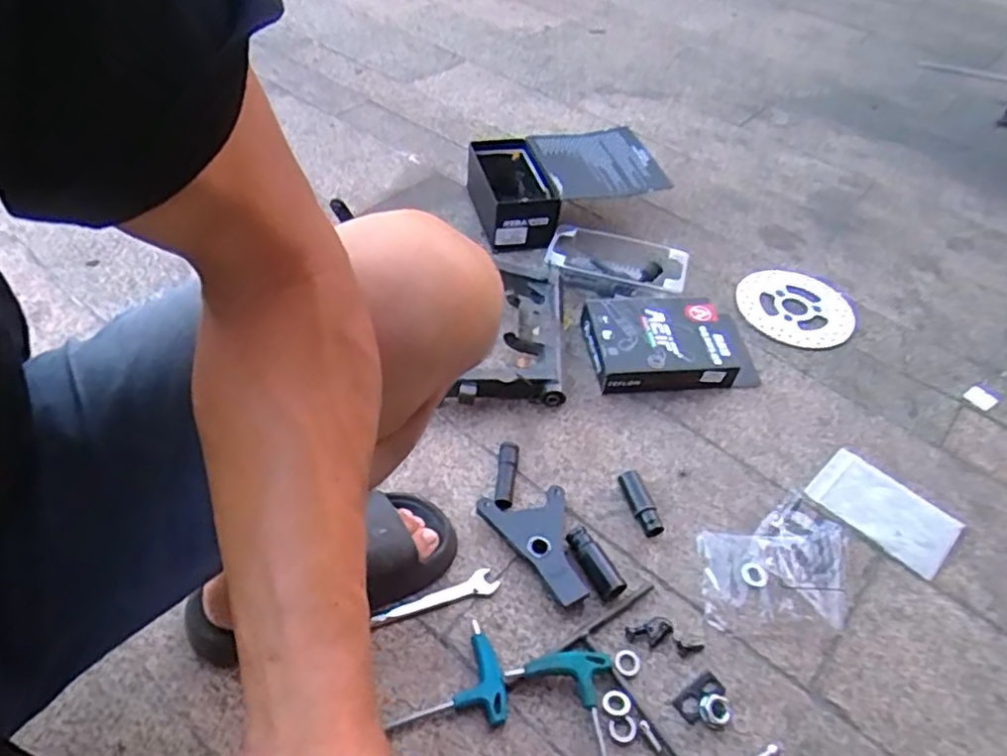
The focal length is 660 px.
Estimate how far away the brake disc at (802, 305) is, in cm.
102.7
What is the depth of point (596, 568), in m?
0.686
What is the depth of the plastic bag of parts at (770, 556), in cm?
71.4
